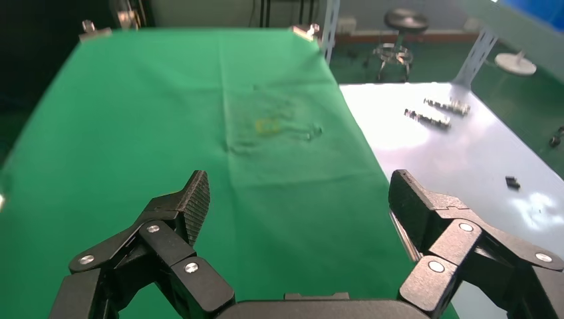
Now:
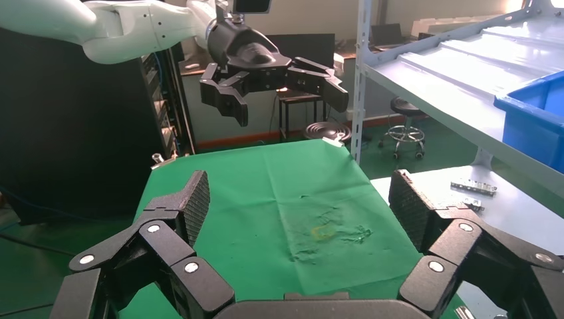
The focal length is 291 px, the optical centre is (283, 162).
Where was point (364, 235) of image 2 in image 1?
[314, 133]
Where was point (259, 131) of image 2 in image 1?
hidden
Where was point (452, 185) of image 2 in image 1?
[425, 100]
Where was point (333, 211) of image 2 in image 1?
[285, 106]
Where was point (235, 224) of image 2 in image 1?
[169, 109]
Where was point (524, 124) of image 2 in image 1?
out of view
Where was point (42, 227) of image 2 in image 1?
out of view
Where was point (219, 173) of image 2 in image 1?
[163, 53]
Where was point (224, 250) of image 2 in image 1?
[151, 134]
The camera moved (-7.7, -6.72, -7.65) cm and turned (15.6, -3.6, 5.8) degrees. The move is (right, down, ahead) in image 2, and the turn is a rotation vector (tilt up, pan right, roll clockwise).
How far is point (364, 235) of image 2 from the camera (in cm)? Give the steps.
In image 1: (314, 133)
Lens distortion: small
Corrected for the turn = (314, 133) rotated by (-15.6, 3.6, -5.8) degrees = (334, 209)
Disparity in x = 334 - 364 = -30 px
Pixels from centre = 334 - 283 = 51 px
Depth = (focal length · move right - pixels from centre · move ahead) / disparity = (291 · (-7.7) - 51 · (-7.65)) / (-30) = (-2240.7 - (-390.15)) / (-30) = -1850.55 / (-30) = 61.7 cm
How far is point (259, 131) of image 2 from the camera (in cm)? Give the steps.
In image 1: hidden, so can't triangulate
Depth ≈ 270.2 cm
